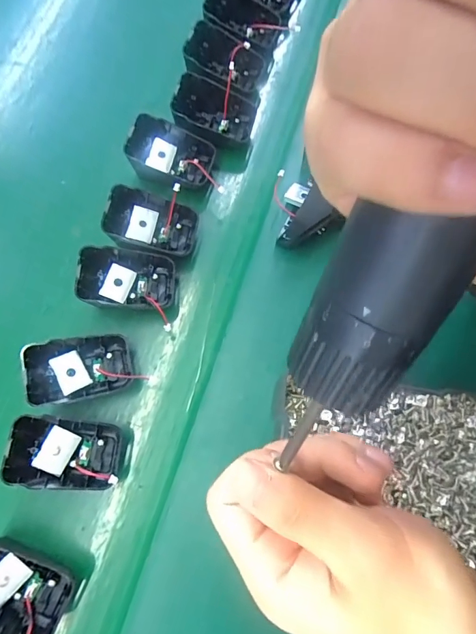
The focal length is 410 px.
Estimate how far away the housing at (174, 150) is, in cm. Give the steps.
Edges: (126, 140), (212, 167)
Actual span ≈ 7.5 cm
Apparent span = √((212 - 126)² + (167 - 140)²) = 90 px
Distance from the camera = focal length · actual span / apparent span = 410 · 7.5 / 90 = 34.2 cm
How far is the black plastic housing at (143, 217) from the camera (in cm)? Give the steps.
Edges: (102, 214), (196, 238)
Actual span ≈ 7.7 cm
Apparent span = √((196 - 102)² + (238 - 214)²) = 97 px
Distance from the camera = focal length · actual span / apparent span = 410 · 7.7 / 97 = 32.5 cm
